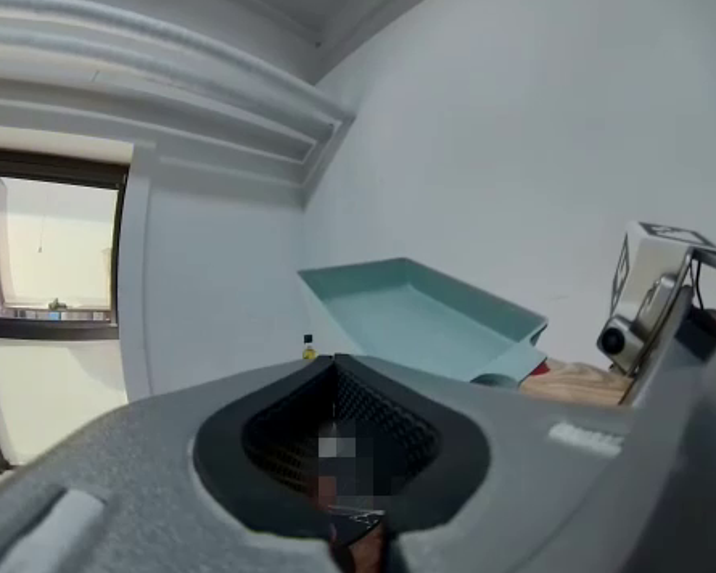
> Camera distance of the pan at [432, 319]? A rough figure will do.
about 0.26 m
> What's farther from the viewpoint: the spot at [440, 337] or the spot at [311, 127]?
the spot at [311, 127]
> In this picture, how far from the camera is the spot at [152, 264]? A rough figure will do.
about 0.92 m
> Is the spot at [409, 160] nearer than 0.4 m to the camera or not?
no
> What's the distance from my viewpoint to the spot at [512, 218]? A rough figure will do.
about 0.72 m
